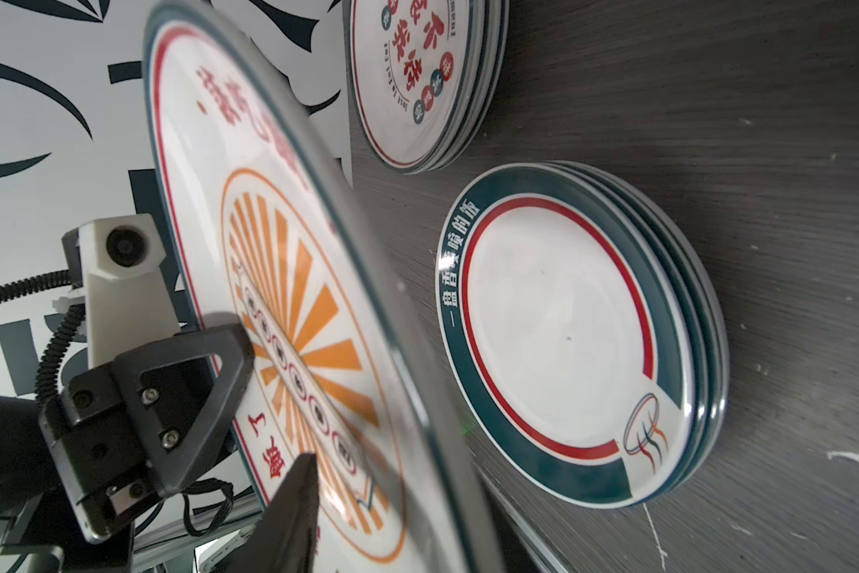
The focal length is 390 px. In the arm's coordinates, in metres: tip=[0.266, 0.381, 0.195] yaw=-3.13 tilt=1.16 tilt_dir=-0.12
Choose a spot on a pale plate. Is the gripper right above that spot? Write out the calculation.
Pale plate: at (562, 325)
Going straight down, the gripper lands at: (785, 321)
Offset right in the image ≈ -0.077 m
Offset up in the image ≈ -0.035 m
Image right, in the arm's axes = (cos(yaw), sin(yaw)) = (cos(-3.13), sin(-3.13)) = (-1.000, -0.012)
Image up, in the arm's axes = (-sin(yaw), cos(yaw)) = (0.012, -1.000)
Move = offset right × image right + offset up × image up = -0.077 × (-1.000, -0.012) + (-0.035) × (0.012, -1.000) = (0.077, 0.036) m
Goal = tip + move = (0.266, 0.381) + (0.077, 0.036) = (0.343, 0.417) m
Distance to move = √(0.077² + 0.036²) = 0.085 m
Lined up (within 0.02 m)? 0.085 ≥ 0.02, so no
